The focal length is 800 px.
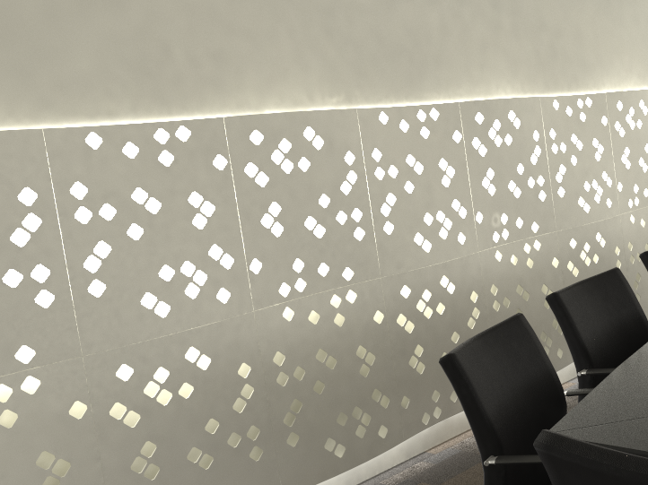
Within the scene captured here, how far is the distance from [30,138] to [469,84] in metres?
1.99

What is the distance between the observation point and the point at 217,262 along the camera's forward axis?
2590mm

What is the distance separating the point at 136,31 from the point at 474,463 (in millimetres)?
1973

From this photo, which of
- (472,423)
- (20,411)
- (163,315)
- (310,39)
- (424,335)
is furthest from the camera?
(424,335)

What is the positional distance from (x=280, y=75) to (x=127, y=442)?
1351 mm

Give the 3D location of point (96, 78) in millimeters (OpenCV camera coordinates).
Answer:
(-682, -493, 2426)

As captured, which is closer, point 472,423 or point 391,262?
point 472,423

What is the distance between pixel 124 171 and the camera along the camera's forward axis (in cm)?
242

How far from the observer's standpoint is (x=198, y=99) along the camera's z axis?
265 centimetres

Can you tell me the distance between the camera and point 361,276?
300 cm

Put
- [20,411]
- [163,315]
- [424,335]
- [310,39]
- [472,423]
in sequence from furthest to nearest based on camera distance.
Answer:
[424,335]
[310,39]
[163,315]
[20,411]
[472,423]

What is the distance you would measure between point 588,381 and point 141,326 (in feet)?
4.26

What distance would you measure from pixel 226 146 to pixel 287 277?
503 mm

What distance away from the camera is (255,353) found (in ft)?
8.77

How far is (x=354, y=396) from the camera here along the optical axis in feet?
9.65

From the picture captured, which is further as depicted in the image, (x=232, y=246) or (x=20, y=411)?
(x=232, y=246)

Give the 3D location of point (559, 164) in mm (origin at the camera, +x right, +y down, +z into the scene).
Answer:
(1150, -381, 3836)

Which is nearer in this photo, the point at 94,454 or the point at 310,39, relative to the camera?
the point at 94,454

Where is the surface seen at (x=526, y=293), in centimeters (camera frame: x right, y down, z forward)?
(96, 24, 373)

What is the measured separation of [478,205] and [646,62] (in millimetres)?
1849

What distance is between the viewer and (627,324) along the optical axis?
2.36 meters

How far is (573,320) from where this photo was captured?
2.16 m

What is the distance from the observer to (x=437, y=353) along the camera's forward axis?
3242 mm
